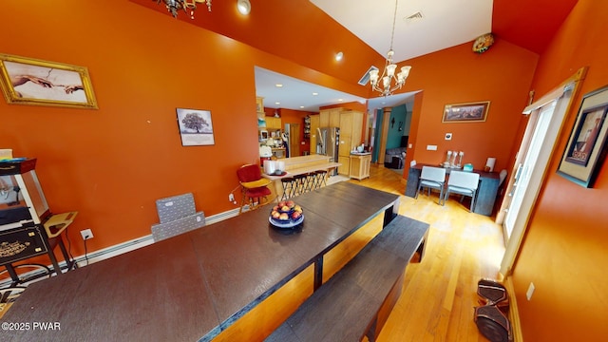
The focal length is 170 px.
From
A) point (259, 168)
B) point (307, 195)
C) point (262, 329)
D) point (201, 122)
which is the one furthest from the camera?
point (259, 168)

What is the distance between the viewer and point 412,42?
3.35 m

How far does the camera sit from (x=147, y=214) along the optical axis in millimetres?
2182

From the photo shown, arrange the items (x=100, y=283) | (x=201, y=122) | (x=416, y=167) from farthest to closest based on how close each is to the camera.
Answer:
(x=416, y=167)
(x=201, y=122)
(x=100, y=283)

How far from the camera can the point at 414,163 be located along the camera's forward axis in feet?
12.9

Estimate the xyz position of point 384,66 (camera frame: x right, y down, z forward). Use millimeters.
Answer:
(2047, -2677, 4301)

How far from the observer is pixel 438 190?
153 inches

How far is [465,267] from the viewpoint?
1.94m

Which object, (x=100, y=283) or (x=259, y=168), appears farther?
(x=259, y=168)

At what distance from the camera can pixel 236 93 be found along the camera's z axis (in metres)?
2.59

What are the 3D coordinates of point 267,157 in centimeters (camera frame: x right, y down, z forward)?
(-77, -29, 355)

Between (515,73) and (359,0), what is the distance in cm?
299

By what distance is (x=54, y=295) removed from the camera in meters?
0.73

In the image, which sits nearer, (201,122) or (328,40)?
(201,122)

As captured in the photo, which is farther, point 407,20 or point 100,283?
point 407,20

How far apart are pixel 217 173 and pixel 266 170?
0.79m

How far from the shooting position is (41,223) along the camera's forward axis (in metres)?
1.41

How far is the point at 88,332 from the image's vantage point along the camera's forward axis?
0.60 metres

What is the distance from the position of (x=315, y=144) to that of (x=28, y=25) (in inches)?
226

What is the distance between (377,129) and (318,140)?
2885 millimetres

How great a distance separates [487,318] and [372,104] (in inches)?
224

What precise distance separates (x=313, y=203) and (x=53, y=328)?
1.52 metres

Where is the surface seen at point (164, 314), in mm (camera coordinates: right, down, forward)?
(-553, 572, 670)
